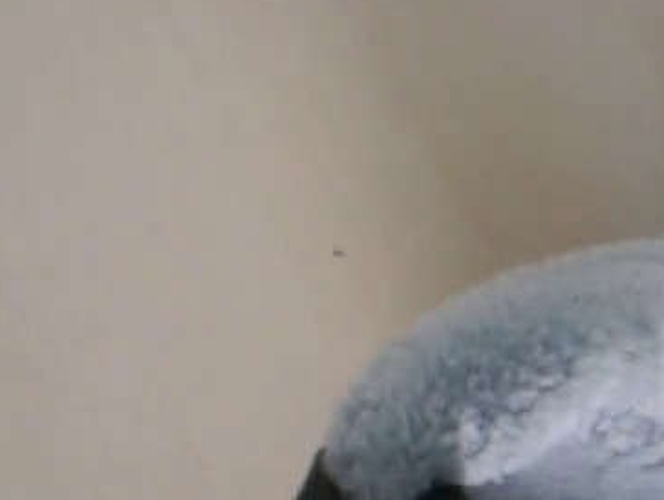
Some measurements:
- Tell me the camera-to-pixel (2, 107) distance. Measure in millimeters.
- ~272 millimetres
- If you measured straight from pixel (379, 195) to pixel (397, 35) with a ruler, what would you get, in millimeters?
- ~43 millimetres
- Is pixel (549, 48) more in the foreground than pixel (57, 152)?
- Yes
